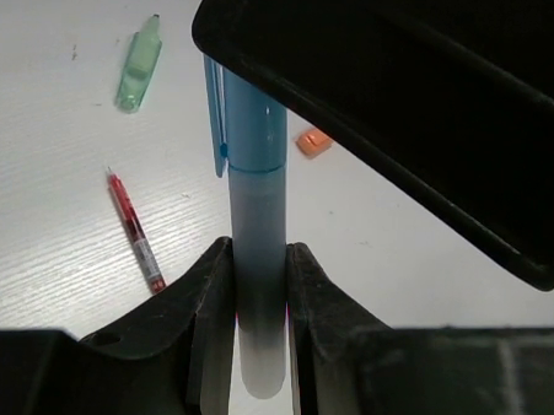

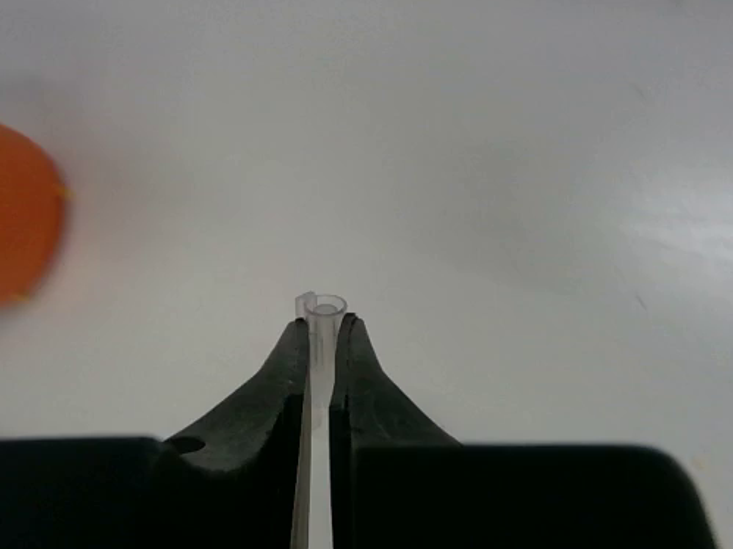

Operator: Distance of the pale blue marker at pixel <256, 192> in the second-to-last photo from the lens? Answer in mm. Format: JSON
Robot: {"answer_mm": 113}
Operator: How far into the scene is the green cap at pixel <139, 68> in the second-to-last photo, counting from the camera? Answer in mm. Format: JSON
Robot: {"answer_mm": 419}
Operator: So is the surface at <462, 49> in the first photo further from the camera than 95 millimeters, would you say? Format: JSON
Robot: {"answer": false}
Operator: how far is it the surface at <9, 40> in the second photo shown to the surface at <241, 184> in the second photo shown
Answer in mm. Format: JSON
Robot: {"answer_mm": 278}
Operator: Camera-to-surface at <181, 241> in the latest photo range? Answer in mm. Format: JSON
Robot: {"answer_mm": 380}
